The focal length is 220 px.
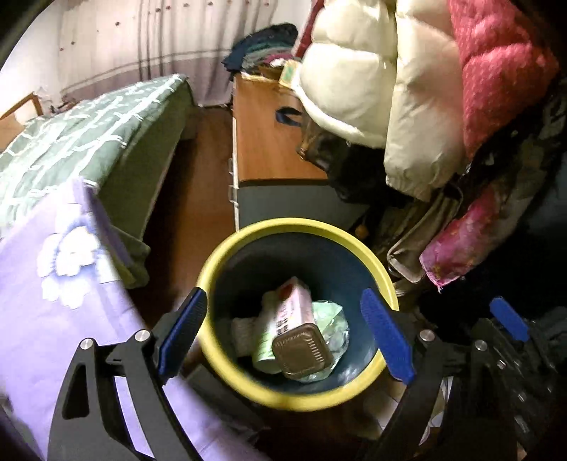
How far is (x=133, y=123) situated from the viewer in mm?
739

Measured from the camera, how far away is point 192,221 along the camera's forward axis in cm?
117.9

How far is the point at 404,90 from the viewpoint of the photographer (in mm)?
159

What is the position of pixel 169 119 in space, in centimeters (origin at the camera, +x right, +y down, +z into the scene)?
(-71.4, -72.7, 111.5)

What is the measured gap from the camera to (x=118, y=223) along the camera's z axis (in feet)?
2.00

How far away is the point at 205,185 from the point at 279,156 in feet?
3.05

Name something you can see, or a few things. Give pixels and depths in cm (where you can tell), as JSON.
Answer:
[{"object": "pink carton", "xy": [292, 312], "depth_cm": 30.4}, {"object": "bed", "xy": [82, 142]}, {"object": "yellow-rimmed bin", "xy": [248, 387], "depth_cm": 15.9}]

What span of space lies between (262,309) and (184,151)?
5.686 feet

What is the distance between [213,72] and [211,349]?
9.140 feet

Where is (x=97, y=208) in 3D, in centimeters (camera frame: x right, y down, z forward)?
(-34.4, -4.7, 29.6)

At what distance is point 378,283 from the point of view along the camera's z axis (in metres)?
0.26

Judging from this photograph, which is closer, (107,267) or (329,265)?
(107,267)

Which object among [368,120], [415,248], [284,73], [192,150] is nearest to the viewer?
[368,120]

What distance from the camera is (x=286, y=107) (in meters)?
0.82

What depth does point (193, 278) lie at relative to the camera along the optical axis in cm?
95.4

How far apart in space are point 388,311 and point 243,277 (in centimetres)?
23.4

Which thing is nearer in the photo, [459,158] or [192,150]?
[459,158]

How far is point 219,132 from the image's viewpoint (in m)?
1.92
